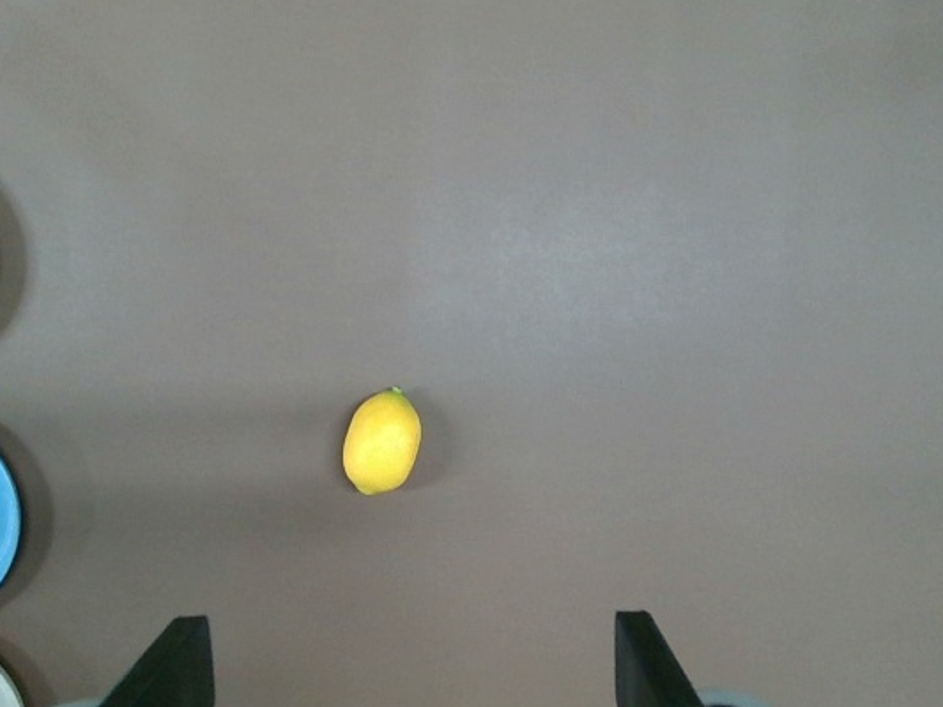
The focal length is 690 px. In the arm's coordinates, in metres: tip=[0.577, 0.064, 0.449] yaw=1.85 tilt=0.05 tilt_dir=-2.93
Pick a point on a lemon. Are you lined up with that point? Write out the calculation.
Lemon: pixel (383, 433)
Going straight down, the gripper lands at: (442, 409)
Error right in the picture ~ -0.048 m
Error up in the picture ~ -0.013 m
Picture right, in the arm's axes = (cos(yaw), sin(yaw)) = (cos(1.85), sin(1.85)) = (-0.276, 0.961)
Picture up, in the arm's axes = (-sin(yaw), cos(yaw)) = (-0.961, -0.276)
Move = error right * picture right + error up * picture up = -0.048 * (-0.276, 0.961) + (-0.013) * (-0.961, -0.276) = (0.026, -0.043) m
Goal = tip + move = (0.577, 0.064) + (0.026, -0.043) = (0.603, 0.021) m
Distance to move = sqrt(0.026**2 + (-0.043)**2) = 0.050 m
Lined up (within 0.02 m)? 0.050 >= 0.02, so no
